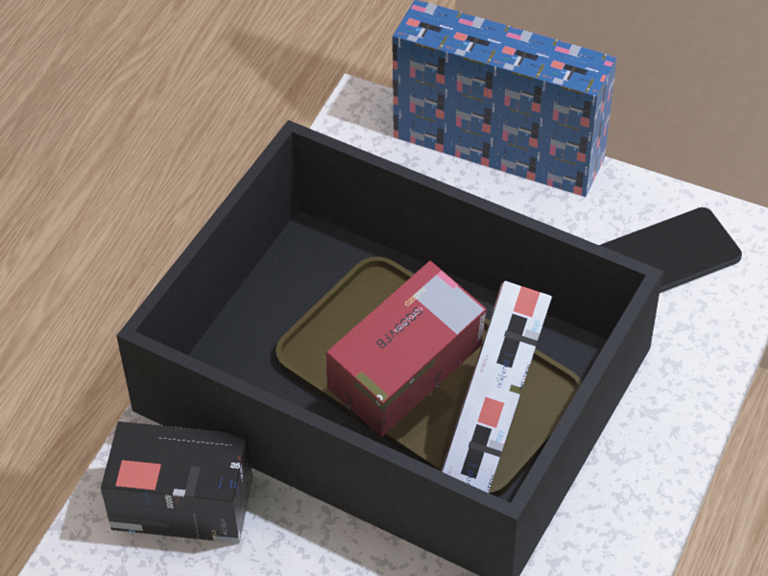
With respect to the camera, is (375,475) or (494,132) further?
(494,132)

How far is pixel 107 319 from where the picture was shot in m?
2.718

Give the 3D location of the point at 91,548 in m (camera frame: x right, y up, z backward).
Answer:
(-0.262, -0.234, -1.657)

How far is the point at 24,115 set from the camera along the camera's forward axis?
2.975 m

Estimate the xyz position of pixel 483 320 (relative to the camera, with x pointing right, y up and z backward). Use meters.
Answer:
(0.087, -0.028, -1.627)

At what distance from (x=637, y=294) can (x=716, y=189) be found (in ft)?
2.555

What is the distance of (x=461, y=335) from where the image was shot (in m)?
1.608

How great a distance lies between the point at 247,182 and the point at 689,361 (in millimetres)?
457

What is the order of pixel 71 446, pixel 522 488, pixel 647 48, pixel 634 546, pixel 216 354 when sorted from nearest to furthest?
pixel 522 488 < pixel 634 546 < pixel 216 354 < pixel 647 48 < pixel 71 446

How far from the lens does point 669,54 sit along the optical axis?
2272mm

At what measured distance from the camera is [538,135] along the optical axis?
1865 mm

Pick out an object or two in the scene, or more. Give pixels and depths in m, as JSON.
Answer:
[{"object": "box", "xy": [178, 482], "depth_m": 1.614}]

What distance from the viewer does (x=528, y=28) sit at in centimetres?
234.3

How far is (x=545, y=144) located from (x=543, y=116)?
0.129 ft

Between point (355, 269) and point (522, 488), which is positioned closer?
point (522, 488)

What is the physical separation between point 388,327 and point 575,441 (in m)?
0.194

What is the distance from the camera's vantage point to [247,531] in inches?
65.60

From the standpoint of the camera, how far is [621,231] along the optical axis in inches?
73.88
